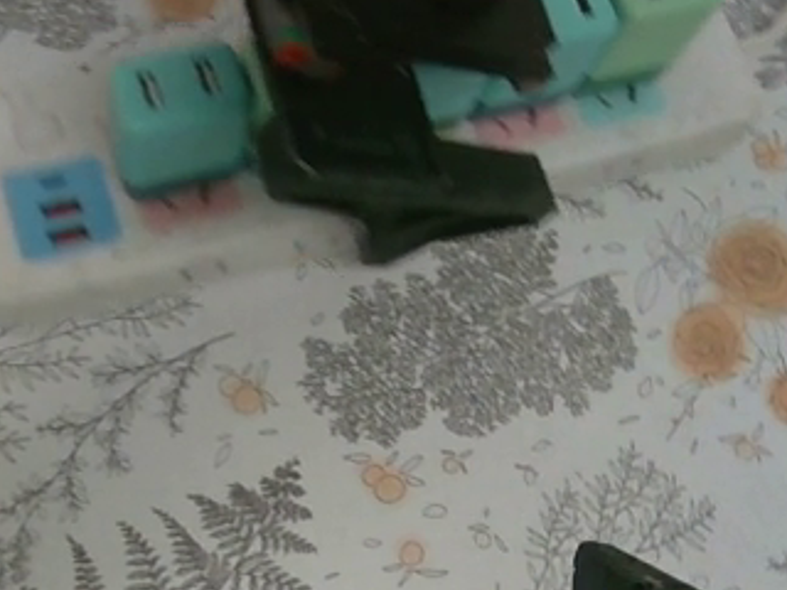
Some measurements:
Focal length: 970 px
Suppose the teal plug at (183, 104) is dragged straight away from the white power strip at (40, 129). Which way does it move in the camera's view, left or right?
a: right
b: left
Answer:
a
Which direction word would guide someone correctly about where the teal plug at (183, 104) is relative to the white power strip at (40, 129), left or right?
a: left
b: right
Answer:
b
